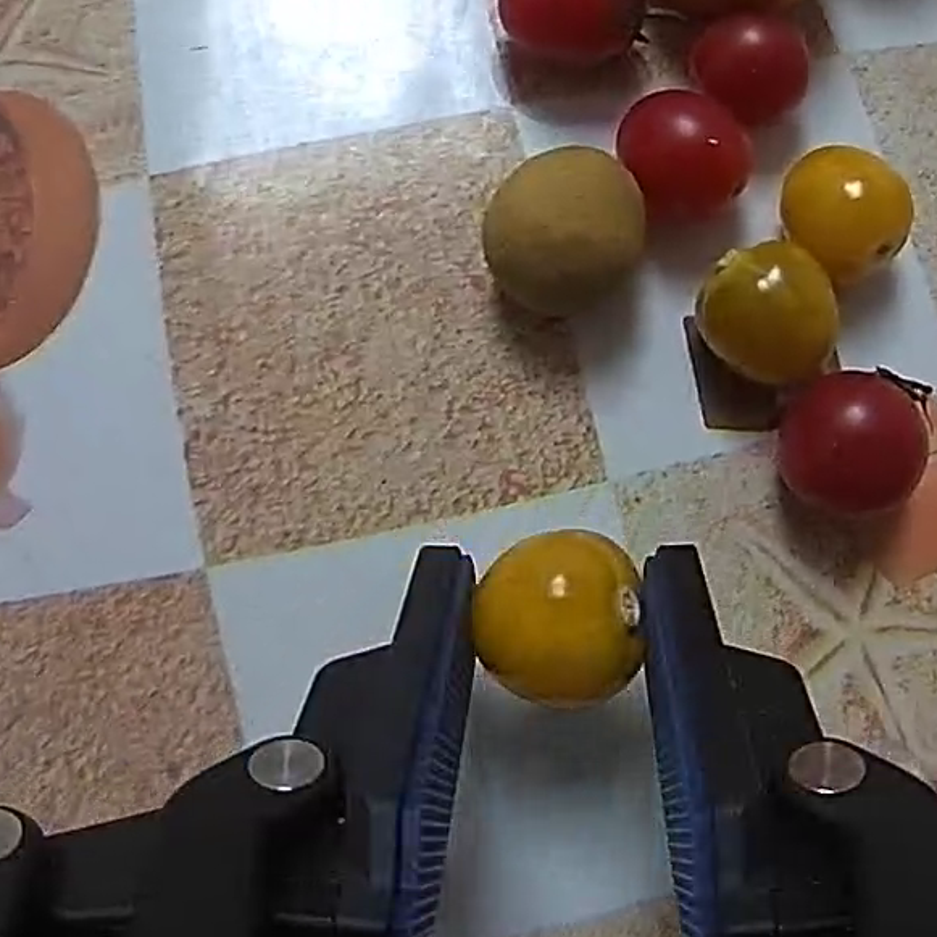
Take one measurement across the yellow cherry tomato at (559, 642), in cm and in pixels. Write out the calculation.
Actual span ~ 2.1 cm
Endpoints: (549, 532), (565, 708)
Span in the image = sqrt((565 - 549)**2 + (708 - 532)**2) = 177 px
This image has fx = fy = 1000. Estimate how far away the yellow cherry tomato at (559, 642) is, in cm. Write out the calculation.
Distance = focal length * actual span / span in the image = 1000 * 2.1 / 177 = 11.9 cm
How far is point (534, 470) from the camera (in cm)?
15.1
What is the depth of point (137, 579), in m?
0.140
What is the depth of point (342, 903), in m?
0.068
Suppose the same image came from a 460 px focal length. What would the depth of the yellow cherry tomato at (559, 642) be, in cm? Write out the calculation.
Distance = focal length * actual span / span in the image = 460 * 2.1 / 177 = 5.5 cm
